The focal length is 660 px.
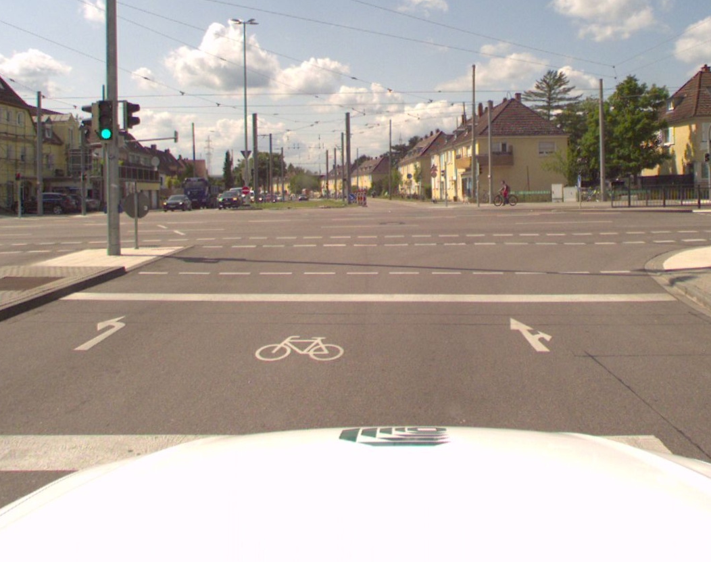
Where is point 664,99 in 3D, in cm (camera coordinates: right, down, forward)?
(2274, -1307, 4574)

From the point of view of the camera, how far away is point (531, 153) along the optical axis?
6150 centimetres

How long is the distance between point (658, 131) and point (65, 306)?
53.1 meters

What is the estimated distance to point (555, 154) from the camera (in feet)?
165

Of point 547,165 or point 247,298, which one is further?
point 547,165

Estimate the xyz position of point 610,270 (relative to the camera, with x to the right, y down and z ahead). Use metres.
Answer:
(4.33, -0.20, 10.99)

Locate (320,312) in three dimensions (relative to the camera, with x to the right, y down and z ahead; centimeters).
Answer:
(-39, 34, 787)

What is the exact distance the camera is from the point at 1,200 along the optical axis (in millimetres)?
53161

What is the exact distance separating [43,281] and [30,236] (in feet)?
38.4

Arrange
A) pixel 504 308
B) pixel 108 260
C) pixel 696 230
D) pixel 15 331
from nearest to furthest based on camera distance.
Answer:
pixel 15 331 → pixel 504 308 → pixel 108 260 → pixel 696 230

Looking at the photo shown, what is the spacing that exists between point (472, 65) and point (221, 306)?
52307 millimetres

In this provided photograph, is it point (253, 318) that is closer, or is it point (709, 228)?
point (253, 318)

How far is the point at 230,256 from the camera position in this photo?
13.5m

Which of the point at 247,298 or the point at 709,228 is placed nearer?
the point at 247,298

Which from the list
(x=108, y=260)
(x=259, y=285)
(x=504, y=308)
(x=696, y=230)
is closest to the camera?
(x=504, y=308)

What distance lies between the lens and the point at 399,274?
35.7 ft

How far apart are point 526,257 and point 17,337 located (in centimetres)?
899

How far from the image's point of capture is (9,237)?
66.2ft

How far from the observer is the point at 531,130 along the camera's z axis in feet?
202

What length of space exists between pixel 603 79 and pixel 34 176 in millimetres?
48157

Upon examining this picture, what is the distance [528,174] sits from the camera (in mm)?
61764

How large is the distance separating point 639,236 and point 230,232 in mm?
11043

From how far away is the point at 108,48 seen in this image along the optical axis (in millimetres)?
13243
